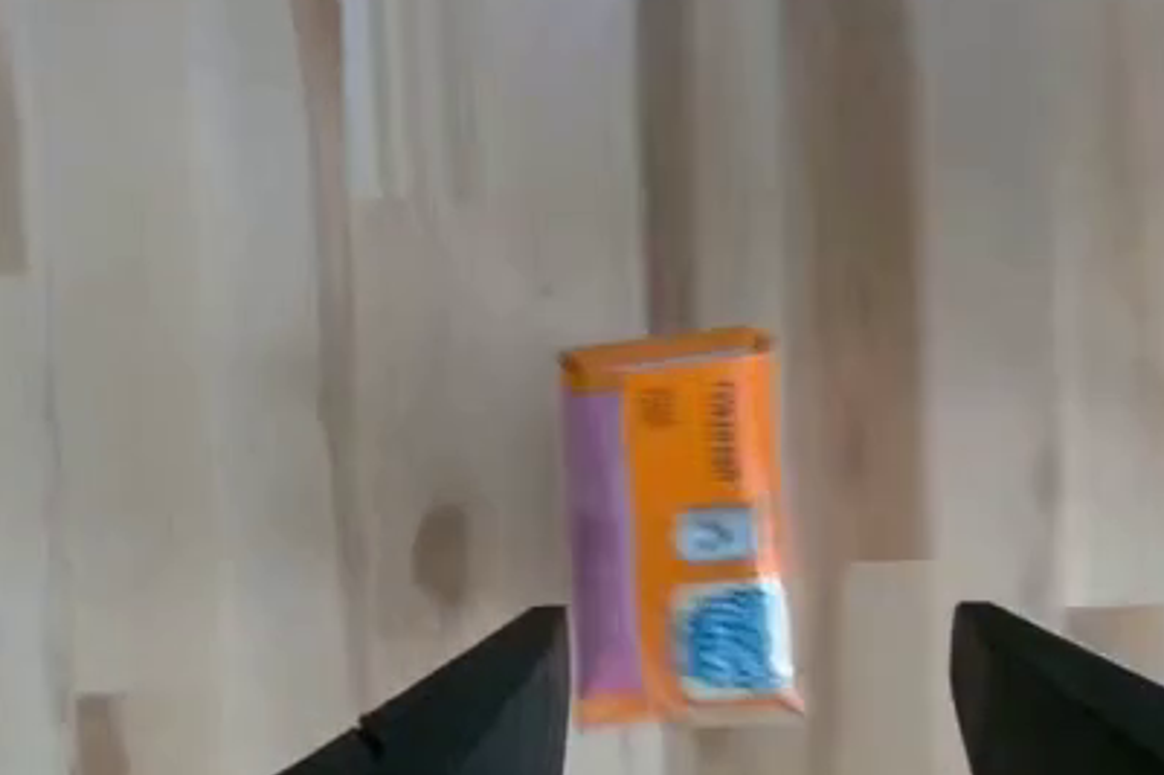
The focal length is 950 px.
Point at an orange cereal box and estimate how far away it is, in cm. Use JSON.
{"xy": [669, 396], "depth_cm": 16.7}
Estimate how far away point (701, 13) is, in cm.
29.0
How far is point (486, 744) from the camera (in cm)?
7.5
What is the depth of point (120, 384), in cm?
27.9
